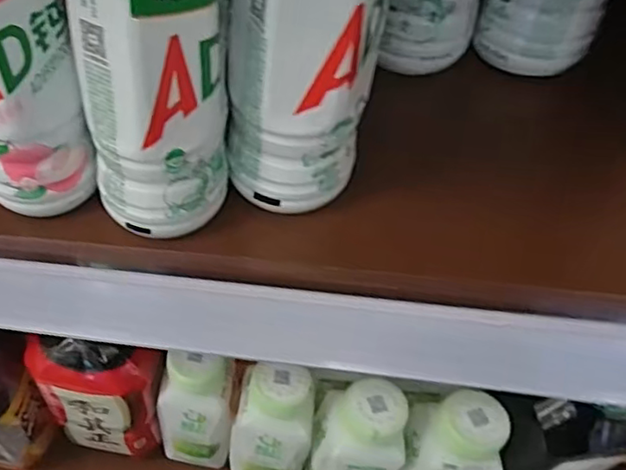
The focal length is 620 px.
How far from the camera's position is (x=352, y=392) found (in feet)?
1.35

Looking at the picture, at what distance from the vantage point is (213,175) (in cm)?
28.7

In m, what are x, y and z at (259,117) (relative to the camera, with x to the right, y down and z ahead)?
(-0.026, -0.051, 0.268)

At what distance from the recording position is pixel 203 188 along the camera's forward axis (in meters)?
0.28

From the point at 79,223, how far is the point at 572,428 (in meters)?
0.32

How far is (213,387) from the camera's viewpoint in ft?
1.38

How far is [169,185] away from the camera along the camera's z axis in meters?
0.27

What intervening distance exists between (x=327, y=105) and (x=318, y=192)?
0.183 ft

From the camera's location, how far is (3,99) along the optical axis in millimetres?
235

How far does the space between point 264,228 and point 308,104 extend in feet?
0.36

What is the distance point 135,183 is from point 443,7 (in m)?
0.20

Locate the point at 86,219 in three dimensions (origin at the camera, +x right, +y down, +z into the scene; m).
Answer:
(-0.125, -0.009, 0.318)

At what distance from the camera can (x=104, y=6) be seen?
20.3 cm

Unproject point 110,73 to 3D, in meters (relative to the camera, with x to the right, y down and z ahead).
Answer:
(-0.078, -0.062, 0.223)

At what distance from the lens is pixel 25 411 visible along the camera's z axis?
1.420 feet

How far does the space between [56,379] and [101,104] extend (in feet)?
0.80

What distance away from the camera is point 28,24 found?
0.22 m
